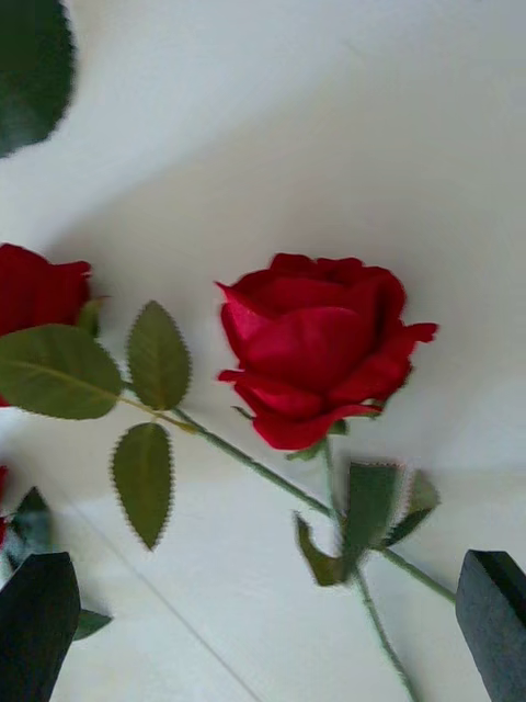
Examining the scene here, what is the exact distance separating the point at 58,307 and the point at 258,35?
15.2 cm

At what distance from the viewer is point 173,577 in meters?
0.277

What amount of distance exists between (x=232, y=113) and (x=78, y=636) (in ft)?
1.172

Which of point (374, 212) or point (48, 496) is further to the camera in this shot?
point (48, 496)

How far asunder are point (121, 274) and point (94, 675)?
0.994ft

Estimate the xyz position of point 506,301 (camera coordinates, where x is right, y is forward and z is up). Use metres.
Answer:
(0.110, 0.188, 0.023)

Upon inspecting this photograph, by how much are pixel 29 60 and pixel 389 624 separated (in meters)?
0.353

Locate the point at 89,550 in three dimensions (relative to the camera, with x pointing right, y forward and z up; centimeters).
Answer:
(-11.4, 29.1, -13.4)

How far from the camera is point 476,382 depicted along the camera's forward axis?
19.9cm

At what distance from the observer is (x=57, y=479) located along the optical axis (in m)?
0.282

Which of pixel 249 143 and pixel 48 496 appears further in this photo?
pixel 48 496

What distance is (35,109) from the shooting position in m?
0.218

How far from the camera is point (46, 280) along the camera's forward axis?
201mm

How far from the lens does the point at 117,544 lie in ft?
0.928

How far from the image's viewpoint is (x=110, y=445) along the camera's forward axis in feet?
0.865

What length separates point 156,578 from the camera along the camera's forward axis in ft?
0.923

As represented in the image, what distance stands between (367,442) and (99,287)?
0.548 ft

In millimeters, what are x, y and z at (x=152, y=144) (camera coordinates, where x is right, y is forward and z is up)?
(-52, 212, 103)

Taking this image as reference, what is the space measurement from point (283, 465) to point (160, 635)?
0.165 meters

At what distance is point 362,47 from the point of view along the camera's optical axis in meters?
0.179
